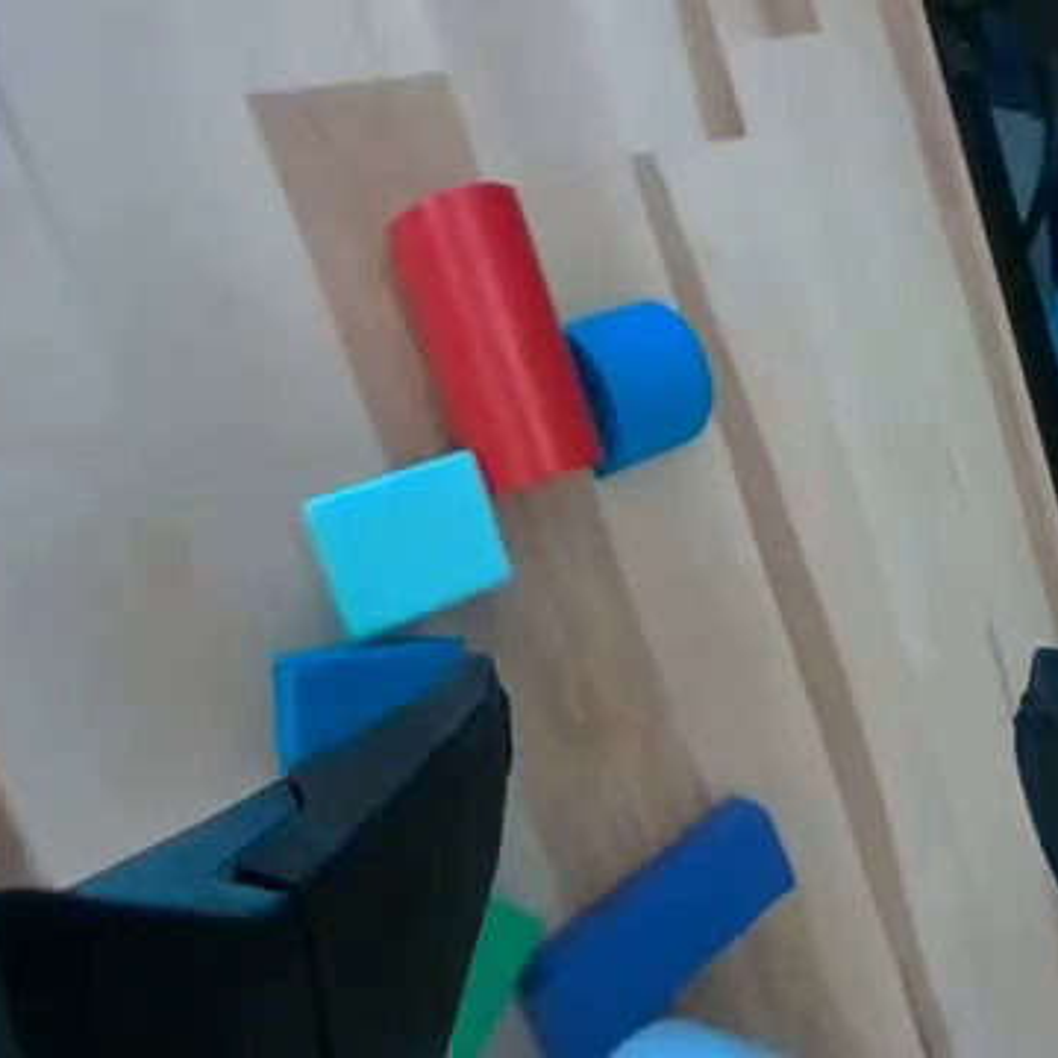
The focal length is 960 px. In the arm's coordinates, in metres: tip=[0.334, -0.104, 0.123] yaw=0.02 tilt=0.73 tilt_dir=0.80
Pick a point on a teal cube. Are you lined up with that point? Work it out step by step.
Teal cube: at (407, 533)
Spot straight below the gripper: (432, 690)
Offset right in the image ~ -0.012 m
Offset up in the image ~ 0.031 m
Image right, in the arm's axes = (cos(yaw), sin(yaw)) = (cos(0.02), sin(0.02)) = (1.000, 0.020)
Image up, in the arm's axes = (-sin(yaw), cos(yaw)) = (-0.020, 1.000)
Move = offset right * image right + offset up * image up = -0.012 * (1.000, 0.020) + 0.031 * (-0.020, 1.000) = (-0.013, 0.031) m
Target = tip + move = (0.334, -0.104) + (-0.013, 0.031) = (0.321, -0.073) m
Distance to move = sqrt((-0.013)**2 + 0.031**2) = 0.034 m
Lined up (within 0.02 m)? 0.034 >= 0.02, so no
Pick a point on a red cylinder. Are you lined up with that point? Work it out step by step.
Red cylinder: at (477, 304)
Spot straight below the gripper: (432, 690)
Offset right in the image ~ -0.002 m
Offset up in the image ~ 0.078 m
Image right, in the arm's axes = (cos(yaw), sin(yaw)) = (cos(0.02), sin(0.02)) = (1.000, 0.020)
Image up, in the arm's axes = (-sin(yaw), cos(yaw)) = (-0.020, 1.000)
Move = offset right * image right + offset up * image up = -0.002 * (1.000, 0.020) + 0.078 * (-0.020, 1.000) = (-0.004, 0.078) m
Target = tip + move = (0.334, -0.104) + (-0.004, 0.078) = (0.330, -0.026) m
Distance to move = sqrt((-0.004)**2 + 0.078**2) = 0.078 m
Lined up (within 0.02 m)? 0.078 >= 0.02, so no
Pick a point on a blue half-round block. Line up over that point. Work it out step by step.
Blue half-round block: at (642, 365)
Spot straight below the gripper: (432, 690)
Offset right in the image ~ 0.042 m
Offset up in the image ~ 0.075 m
Image right, in the arm's axes = (cos(yaw), sin(yaw)) = (cos(0.02), sin(0.02)) = (1.000, 0.020)
Image up, in the arm's axes = (-sin(yaw), cos(yaw)) = (-0.020, 1.000)
Move = offset right * image right + offset up * image up = 0.042 * (1.000, 0.020) + 0.075 * (-0.020, 1.000) = (0.041, 0.076) m
Target = tip + move = (0.334, -0.104) + (0.041, 0.076) = (0.375, -0.028) m
Distance to move = sqrt(0.041**2 + 0.076**2) = 0.086 m
Lined up before moving (within 0.02 m)? 0.086 >= 0.02, so no
